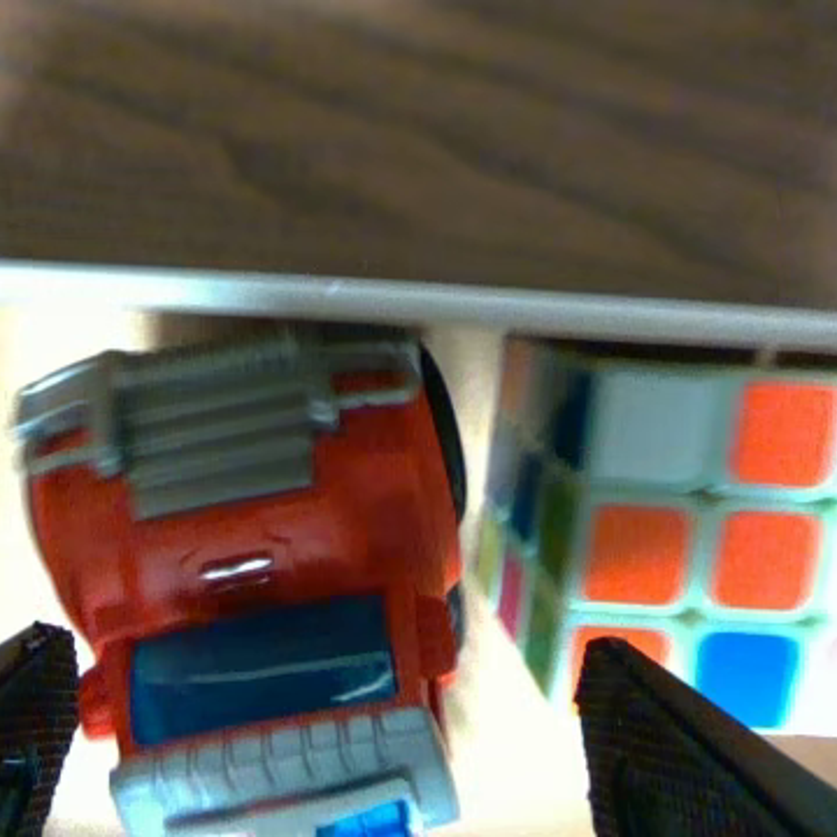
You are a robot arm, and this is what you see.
How far does the arm still need to advance before the fingertips are even with the red truck at (249, 559)?
Answer:
0.8 centimetres.
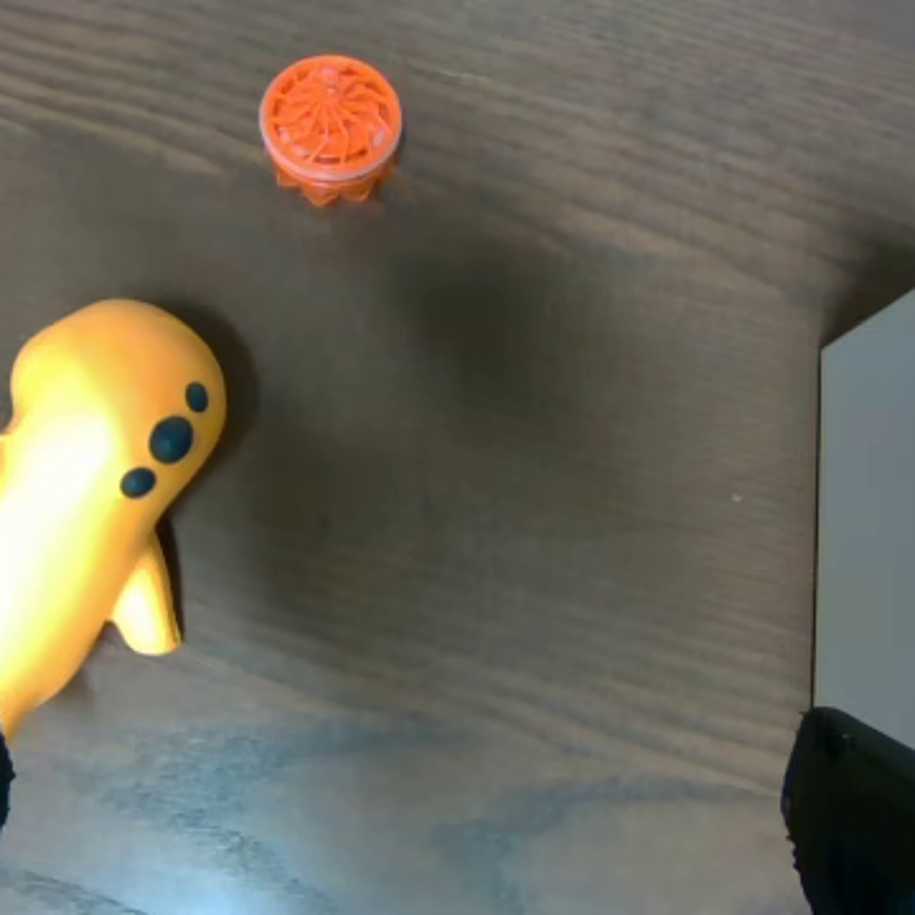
How far does the arm still need to advance before the fingertips are even with the yellow figure toy at (36, 519)?
A: 20.1 centimetres
B: 4.2 centimetres
C: 7.1 centimetres
D: 11.9 centimetres
Answer:
D
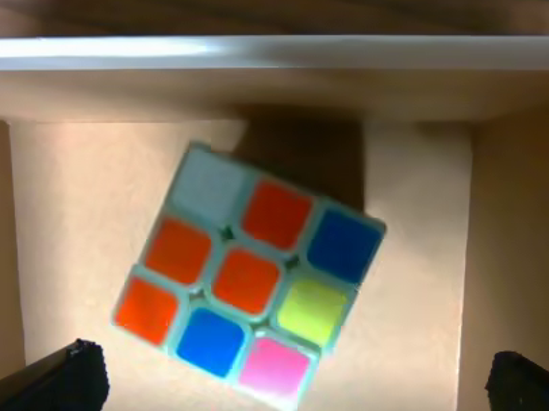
How far does the arm still need to advance before the fingertips are even with the colourful puzzle cube at (248, 277)?
A: 2.6 centimetres
B: 4.3 centimetres
Answer:
A
